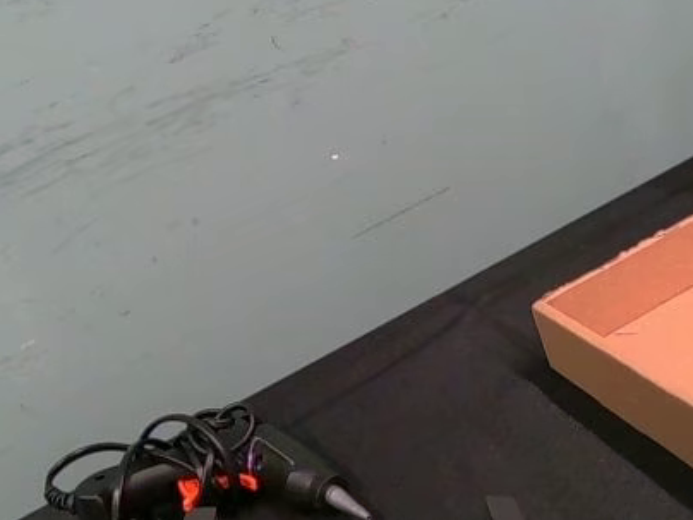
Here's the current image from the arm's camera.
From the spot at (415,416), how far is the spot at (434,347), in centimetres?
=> 5.8
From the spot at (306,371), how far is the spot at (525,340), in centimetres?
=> 14.0
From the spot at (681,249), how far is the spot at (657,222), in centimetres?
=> 8.9
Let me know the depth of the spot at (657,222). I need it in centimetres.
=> 44.5
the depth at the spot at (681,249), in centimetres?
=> 36.2
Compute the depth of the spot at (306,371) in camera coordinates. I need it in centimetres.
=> 43.6
